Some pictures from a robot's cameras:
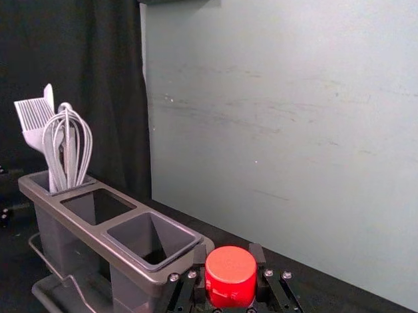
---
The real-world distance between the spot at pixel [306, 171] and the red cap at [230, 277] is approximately 24 inches.
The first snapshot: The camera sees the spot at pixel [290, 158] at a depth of 27 inches.
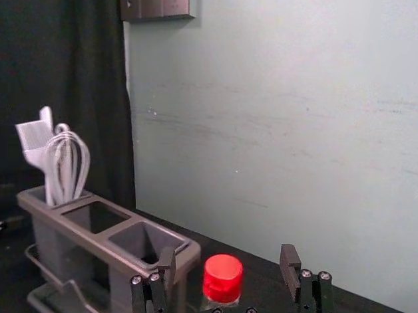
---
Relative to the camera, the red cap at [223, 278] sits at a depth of 7 inches.
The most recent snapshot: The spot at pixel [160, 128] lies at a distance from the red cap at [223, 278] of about 30 inches.
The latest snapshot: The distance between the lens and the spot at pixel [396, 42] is 21 inches.
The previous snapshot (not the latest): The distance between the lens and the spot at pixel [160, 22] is 32 inches.
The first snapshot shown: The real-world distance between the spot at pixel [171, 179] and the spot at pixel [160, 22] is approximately 21 inches.
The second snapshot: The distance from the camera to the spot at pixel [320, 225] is 28 inches.
